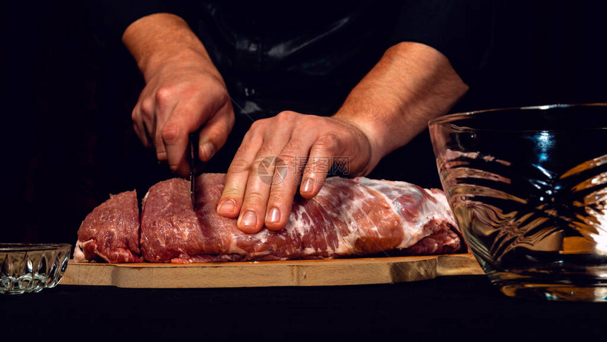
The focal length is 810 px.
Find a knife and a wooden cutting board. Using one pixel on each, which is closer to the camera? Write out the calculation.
Knife: at (193, 165), depth ≈ 81.9 cm
Wooden cutting board: at (274, 273), depth ≈ 71.6 cm
Compare the depths: 71.6 < 81.9
Closer to the camera: wooden cutting board
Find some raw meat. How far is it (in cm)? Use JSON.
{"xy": [305, 227], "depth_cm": 80.7}
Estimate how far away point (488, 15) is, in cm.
106.3
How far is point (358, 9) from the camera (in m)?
1.086
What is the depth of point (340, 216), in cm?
82.4
